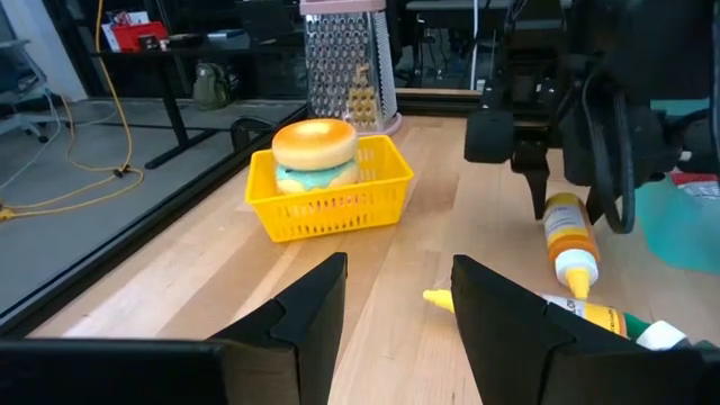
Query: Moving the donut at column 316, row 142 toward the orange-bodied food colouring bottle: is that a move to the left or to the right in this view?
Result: Right
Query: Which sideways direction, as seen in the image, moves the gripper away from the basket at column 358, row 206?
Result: Right
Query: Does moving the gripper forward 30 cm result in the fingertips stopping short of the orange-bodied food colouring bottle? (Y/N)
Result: N
